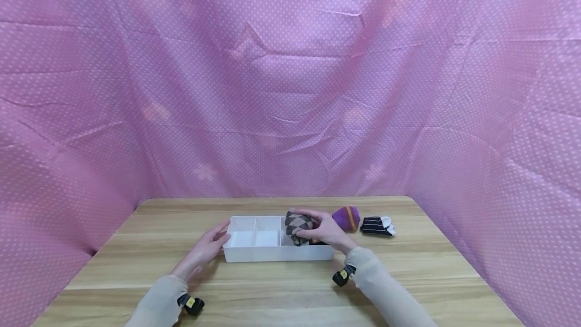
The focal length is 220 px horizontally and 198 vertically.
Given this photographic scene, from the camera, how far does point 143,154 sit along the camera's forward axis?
2.332ft

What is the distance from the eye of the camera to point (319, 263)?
22.96 inches

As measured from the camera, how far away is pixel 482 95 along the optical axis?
600mm

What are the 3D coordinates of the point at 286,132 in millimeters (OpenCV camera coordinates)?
(-25, -109, 691)

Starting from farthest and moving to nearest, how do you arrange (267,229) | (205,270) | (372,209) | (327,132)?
(372,209) → (327,132) → (267,229) → (205,270)

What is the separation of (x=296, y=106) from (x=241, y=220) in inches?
15.92

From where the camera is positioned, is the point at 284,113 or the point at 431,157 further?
the point at 431,157

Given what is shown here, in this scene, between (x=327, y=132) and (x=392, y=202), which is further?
(x=392, y=202)

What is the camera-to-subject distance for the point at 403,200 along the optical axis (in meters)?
0.832

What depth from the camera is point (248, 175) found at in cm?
78.5

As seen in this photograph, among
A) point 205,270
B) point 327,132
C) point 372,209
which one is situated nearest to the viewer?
point 205,270

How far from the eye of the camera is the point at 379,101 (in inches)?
25.81

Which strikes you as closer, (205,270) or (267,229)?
(205,270)

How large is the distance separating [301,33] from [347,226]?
0.604m

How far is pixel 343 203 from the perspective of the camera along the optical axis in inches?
32.76

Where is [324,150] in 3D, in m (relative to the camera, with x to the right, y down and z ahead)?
(0.103, -0.051, 0.742)

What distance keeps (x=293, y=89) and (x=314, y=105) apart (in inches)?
3.23

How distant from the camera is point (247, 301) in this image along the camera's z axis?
494 mm

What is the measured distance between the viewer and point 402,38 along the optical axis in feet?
1.890

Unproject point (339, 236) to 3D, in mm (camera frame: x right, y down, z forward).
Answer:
(104, 185, 503)

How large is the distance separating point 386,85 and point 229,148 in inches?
20.91

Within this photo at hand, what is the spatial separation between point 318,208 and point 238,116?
1.467 ft

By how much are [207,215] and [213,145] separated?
0.261 metres
